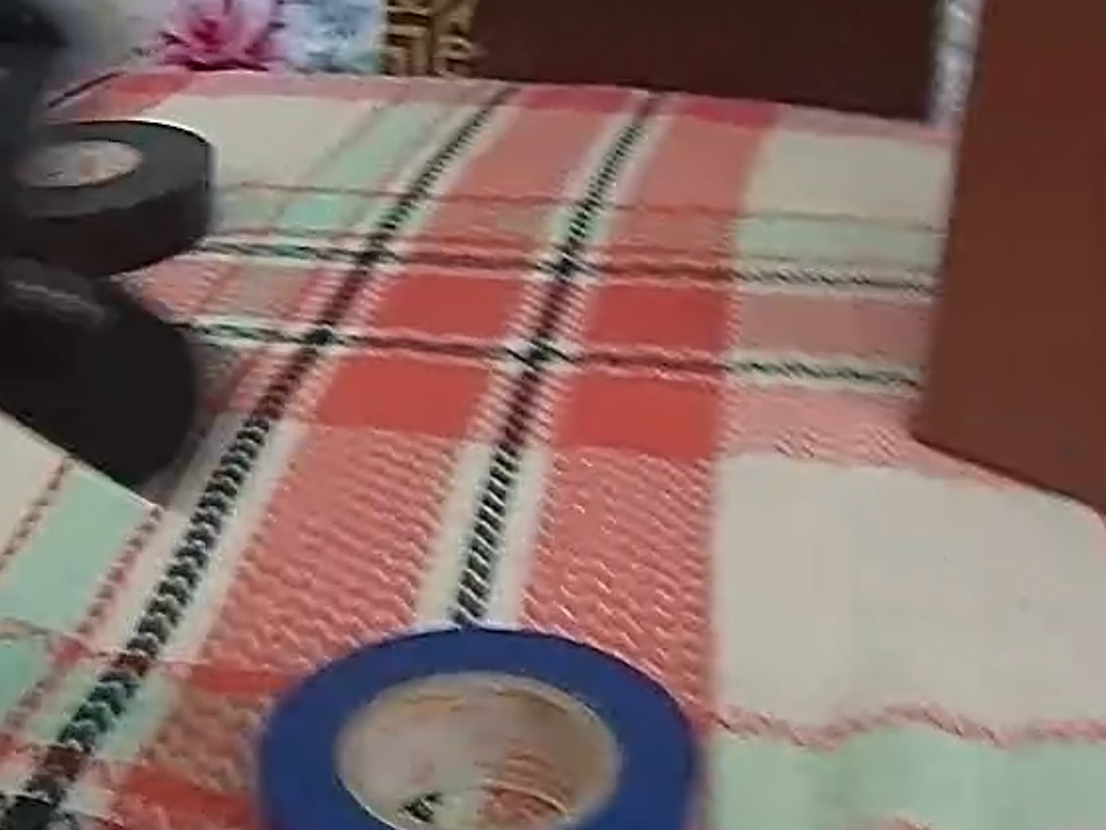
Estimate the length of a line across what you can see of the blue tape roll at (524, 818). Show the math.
Real span ≈ 5.2 cm
Endpoints: (257, 818), (700, 818)
Span in the image = 700 - 257 = 443 px
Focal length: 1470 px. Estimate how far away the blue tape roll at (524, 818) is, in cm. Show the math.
Distance from the camera = focal length · real span / span in the image = 1470 · 5.2 / 443 = 17.3 cm
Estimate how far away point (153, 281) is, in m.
0.353
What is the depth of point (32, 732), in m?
0.208
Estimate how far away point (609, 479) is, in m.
0.276
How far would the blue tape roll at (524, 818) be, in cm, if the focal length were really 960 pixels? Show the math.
Distance from the camera = focal length · real span / span in the image = 960 · 5.2 / 443 = 11.3 cm
